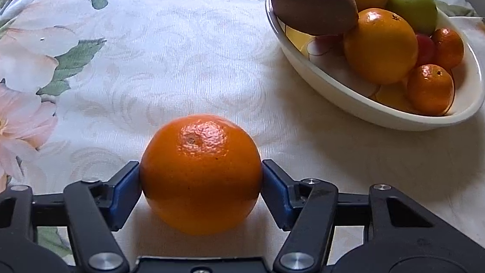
Compared to 0.09m, is the orange at (200,163) wider?
No
Which is nearer to us in this shot, the orange at (200,163) or the bowl?
orange
